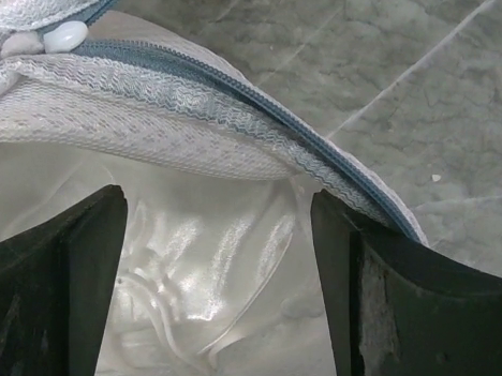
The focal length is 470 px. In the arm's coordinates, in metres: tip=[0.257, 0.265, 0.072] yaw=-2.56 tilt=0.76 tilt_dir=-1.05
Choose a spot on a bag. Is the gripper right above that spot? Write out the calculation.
Bag: pixel (64, 101)
Spot straight below the gripper: (217, 178)
Gap right in the picture ≈ -0.034 m
Gap up in the picture ≈ 0.033 m
Picture right, in the arm's axes = (cos(yaw), sin(yaw)) = (cos(-2.56), sin(-2.56)) = (-0.836, -0.549)
Picture up, in the arm's axes = (-sin(yaw), cos(yaw)) = (0.549, -0.836)
Move = gap right * picture right + gap up * picture up = -0.034 * (-0.836, -0.549) + 0.033 * (0.549, -0.836) = (0.047, -0.009) m
Target = tip + move = (0.257, 0.265) + (0.047, -0.009) = (0.304, 0.256) m
Distance to move = sqrt(0.047^2 + (-0.009)^2) = 0.048 m
Lined up (within 0.02 m)? 0.048 >= 0.02, so no
